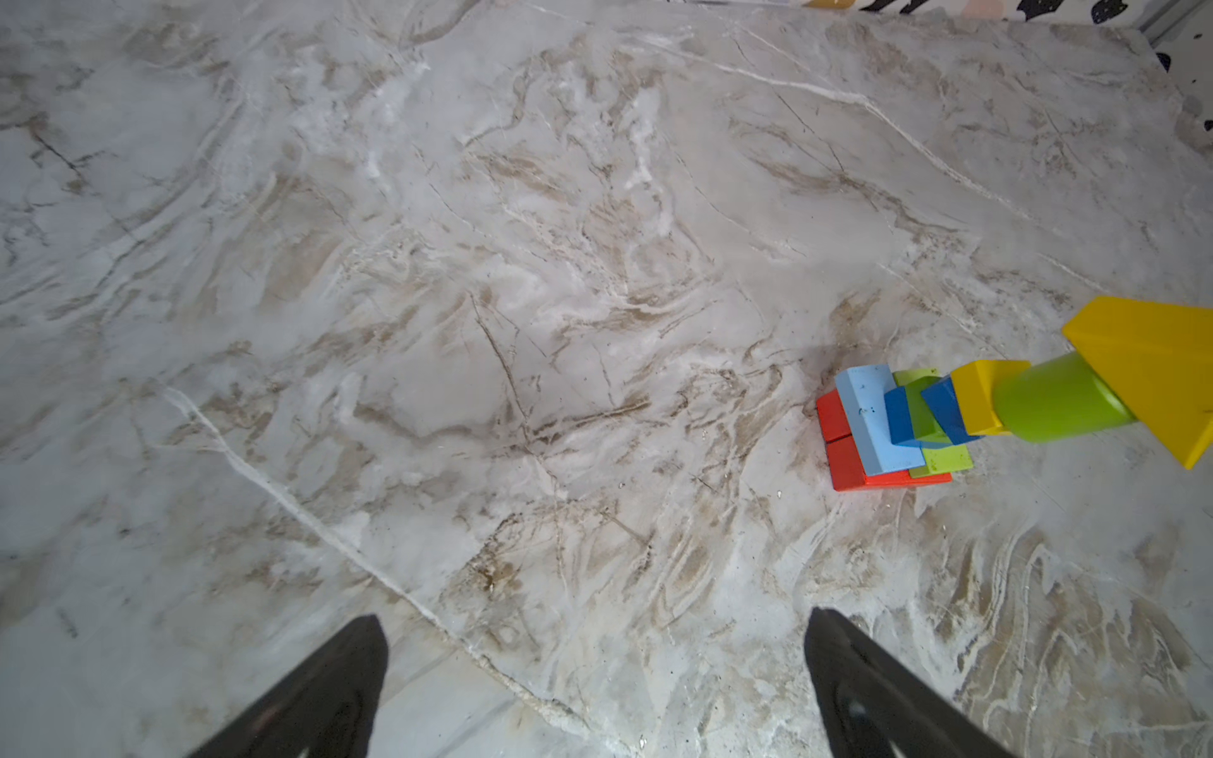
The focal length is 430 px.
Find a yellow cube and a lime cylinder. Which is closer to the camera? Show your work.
Yellow cube: at (975, 380), depth ≈ 19.9 cm
Lime cylinder: at (1055, 401), depth ≈ 16.8 cm
Compare the depths: 16.8 < 19.9
Closer to the camera: lime cylinder
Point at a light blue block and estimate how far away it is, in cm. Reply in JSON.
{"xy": [865, 383], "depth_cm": 25.8}
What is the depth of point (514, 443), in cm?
26.5
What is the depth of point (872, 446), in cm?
24.8
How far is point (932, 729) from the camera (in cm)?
6.1
